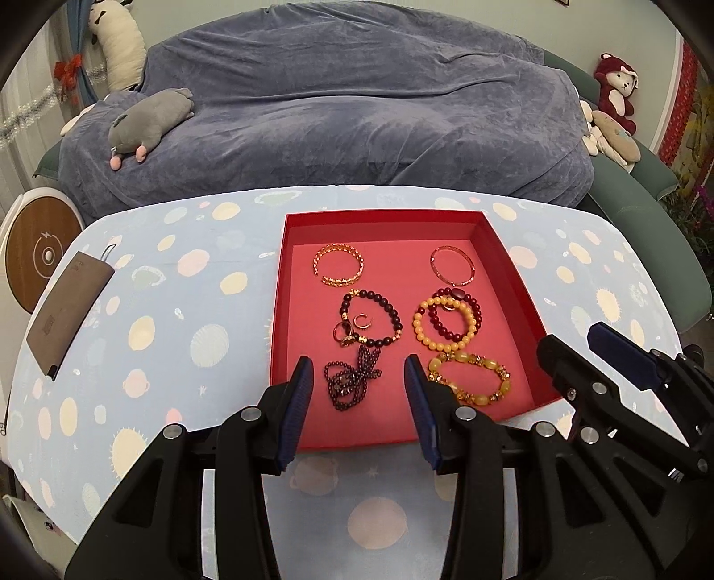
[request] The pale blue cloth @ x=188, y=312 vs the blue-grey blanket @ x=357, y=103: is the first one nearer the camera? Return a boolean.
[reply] True
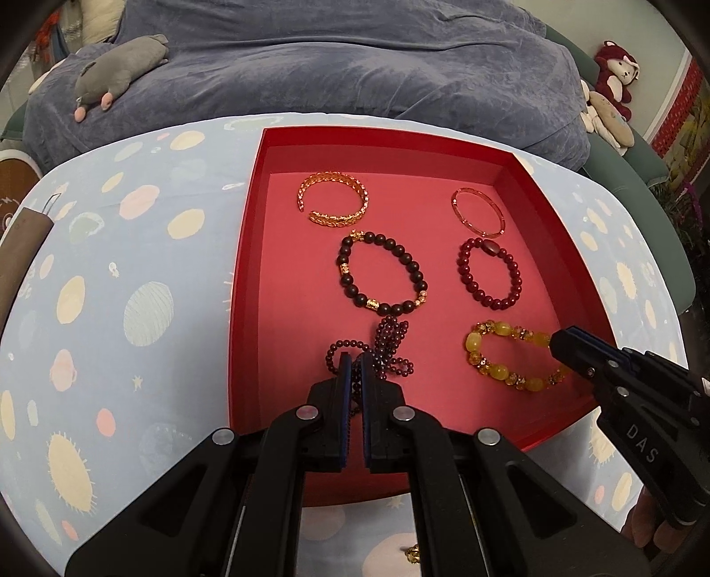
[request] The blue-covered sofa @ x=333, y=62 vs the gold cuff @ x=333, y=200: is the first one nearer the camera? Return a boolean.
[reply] False
